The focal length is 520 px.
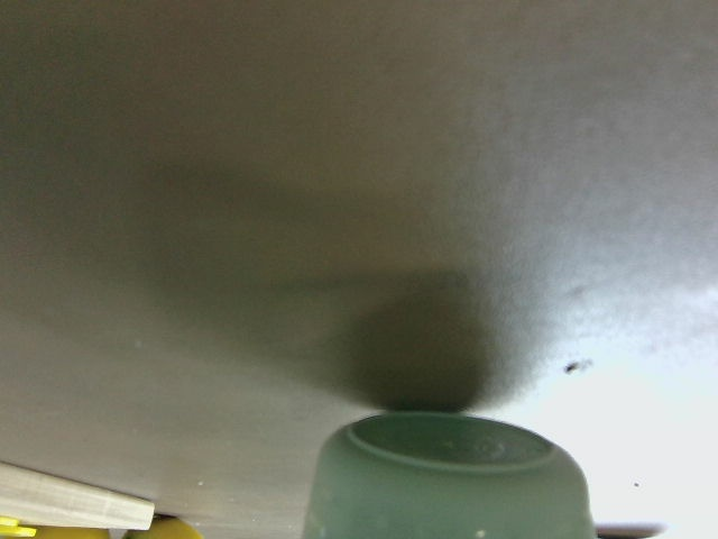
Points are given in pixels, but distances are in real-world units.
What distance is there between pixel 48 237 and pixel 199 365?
0.161ft

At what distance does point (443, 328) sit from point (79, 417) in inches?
4.86

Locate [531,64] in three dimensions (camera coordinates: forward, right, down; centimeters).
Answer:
(4.5, 1.5, -1.8)

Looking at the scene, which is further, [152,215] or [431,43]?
[152,215]

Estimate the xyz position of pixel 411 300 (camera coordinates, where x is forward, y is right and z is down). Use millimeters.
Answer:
(83, 8, 5)

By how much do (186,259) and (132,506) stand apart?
0.31 metres

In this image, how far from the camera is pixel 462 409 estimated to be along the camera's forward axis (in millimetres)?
131

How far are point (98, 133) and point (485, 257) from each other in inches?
1.95

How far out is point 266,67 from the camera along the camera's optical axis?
0.152ft

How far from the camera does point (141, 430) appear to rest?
0.17 m

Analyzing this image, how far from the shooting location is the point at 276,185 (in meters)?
0.06

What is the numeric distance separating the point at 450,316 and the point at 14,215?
0.07 meters

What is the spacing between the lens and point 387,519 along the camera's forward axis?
0.305 ft

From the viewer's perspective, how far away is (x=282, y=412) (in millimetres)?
142

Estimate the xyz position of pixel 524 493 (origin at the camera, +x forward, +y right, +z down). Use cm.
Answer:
(9.5, 3.0, 4.1)

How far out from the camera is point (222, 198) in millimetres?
63

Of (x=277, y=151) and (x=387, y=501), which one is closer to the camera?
(x=277, y=151)

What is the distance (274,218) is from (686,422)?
0.13 meters

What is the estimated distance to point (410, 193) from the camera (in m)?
0.06

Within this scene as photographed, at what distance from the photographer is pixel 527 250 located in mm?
69

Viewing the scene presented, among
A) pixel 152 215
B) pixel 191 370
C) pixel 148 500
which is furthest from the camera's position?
pixel 148 500

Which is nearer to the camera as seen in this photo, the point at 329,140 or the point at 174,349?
the point at 329,140

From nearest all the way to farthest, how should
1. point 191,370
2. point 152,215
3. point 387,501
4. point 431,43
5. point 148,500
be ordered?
point 431,43, point 152,215, point 387,501, point 191,370, point 148,500
